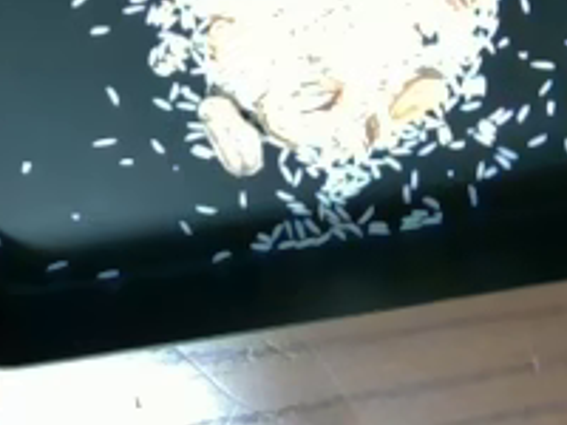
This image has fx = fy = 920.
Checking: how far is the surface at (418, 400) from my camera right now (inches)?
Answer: About 13.0 inches
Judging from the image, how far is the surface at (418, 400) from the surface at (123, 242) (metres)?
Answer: About 0.115 metres
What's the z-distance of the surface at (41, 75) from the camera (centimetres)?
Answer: About 28.2 centimetres
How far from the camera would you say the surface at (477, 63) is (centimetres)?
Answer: About 29.7 centimetres
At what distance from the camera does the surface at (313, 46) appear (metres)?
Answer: About 0.286 metres
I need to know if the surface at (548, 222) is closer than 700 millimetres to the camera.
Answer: Yes
